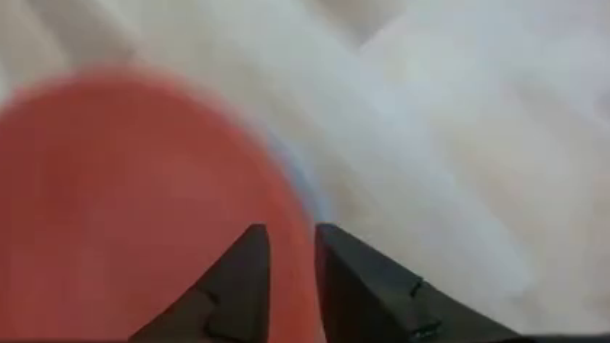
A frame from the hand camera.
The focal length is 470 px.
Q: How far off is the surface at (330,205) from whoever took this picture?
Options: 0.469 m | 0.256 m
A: 0.256 m
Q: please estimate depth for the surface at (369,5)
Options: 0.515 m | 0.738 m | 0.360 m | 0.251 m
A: 0.251 m
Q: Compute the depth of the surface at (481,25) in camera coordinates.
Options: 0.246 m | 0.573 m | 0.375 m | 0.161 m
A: 0.246 m
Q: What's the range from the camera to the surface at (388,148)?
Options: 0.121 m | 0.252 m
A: 0.252 m
